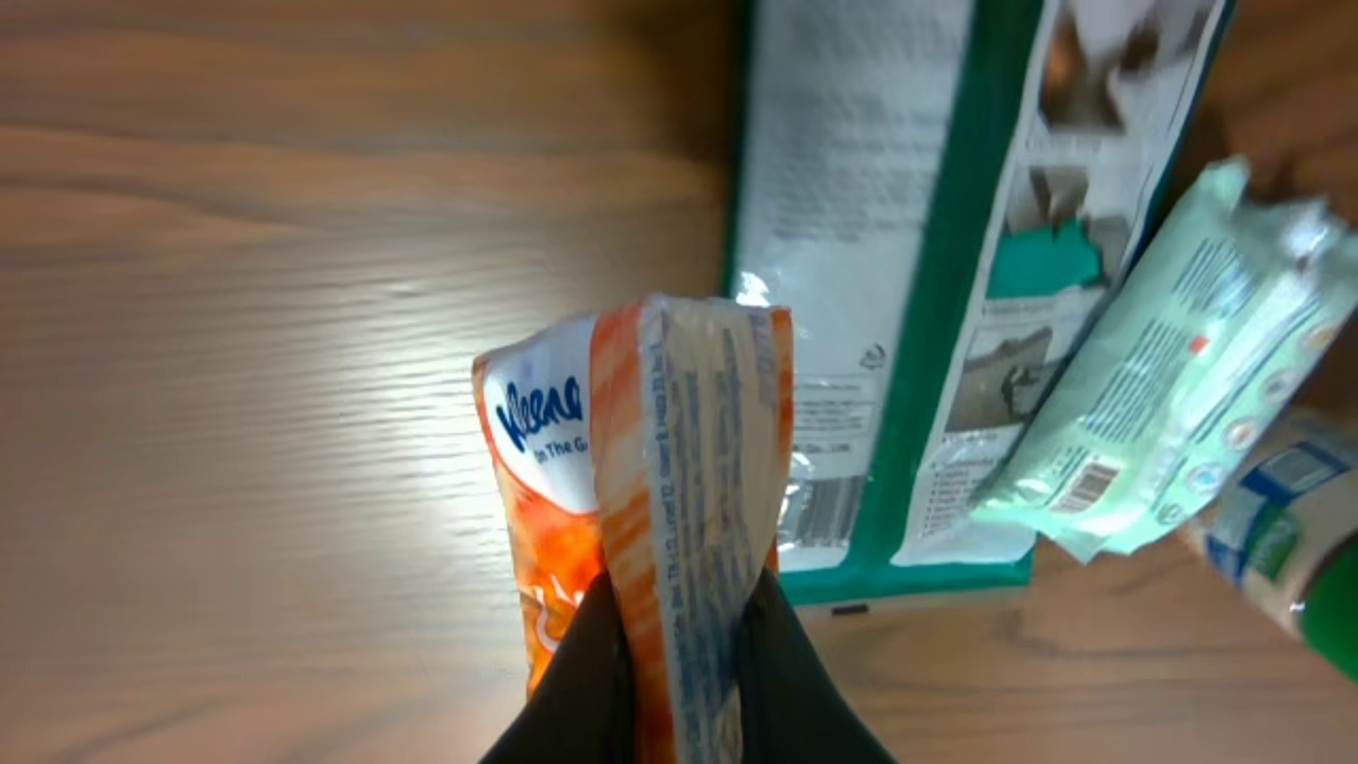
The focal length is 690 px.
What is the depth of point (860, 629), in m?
0.288
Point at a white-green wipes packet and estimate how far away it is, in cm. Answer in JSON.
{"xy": [1214, 332], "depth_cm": 20.9}
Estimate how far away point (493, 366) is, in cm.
9.4
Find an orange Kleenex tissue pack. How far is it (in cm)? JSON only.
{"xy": [633, 404], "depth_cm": 7.3}
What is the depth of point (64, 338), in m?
0.194
